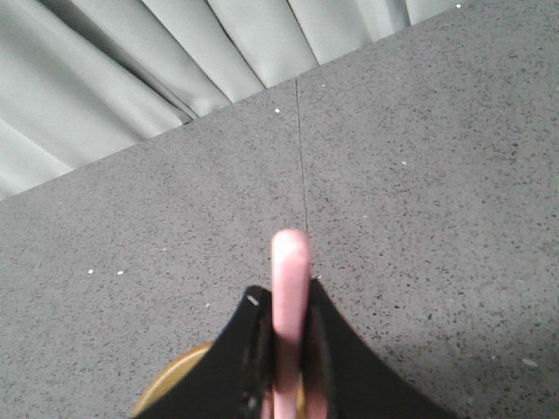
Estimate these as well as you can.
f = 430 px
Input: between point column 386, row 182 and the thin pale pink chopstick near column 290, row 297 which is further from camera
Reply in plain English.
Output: My answer is point column 386, row 182.
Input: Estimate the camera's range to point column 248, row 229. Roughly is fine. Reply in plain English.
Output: Looks like 40 cm.
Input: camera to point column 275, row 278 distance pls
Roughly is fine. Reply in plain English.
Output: Around 9 cm.
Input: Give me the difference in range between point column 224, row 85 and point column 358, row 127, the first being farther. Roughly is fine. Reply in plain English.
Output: By about 11 cm.
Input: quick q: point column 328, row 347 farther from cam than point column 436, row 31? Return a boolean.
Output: false
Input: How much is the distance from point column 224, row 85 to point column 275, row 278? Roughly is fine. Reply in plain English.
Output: Best guess: 47 cm.
